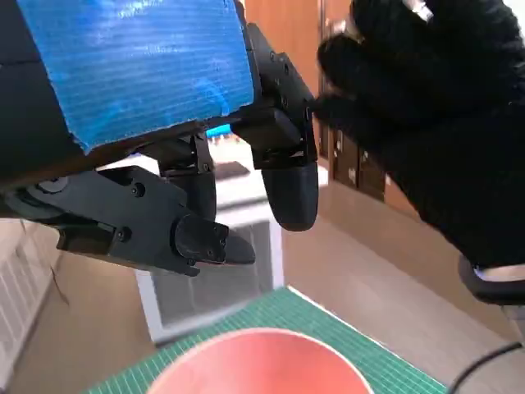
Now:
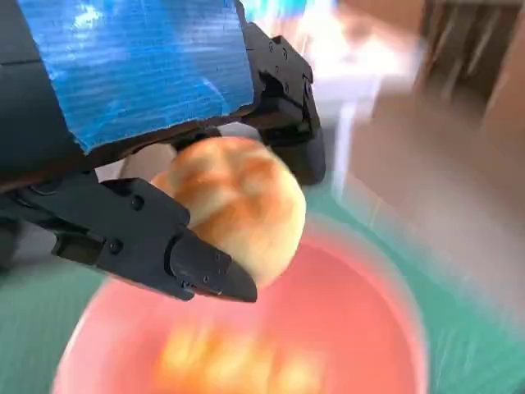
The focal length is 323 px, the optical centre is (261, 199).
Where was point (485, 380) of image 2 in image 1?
out of view
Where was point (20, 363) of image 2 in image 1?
out of view
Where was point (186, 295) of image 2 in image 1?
on the gripper
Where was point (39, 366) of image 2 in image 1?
out of view
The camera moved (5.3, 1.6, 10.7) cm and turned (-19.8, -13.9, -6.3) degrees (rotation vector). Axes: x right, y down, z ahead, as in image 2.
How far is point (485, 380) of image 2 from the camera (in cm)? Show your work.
In image 1: out of view, so can't triangulate
Depth by eye ≈ 22.9 cm
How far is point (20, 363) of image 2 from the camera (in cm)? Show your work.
In image 1: out of view, so can't triangulate
Depth by eye ≈ 26.1 cm
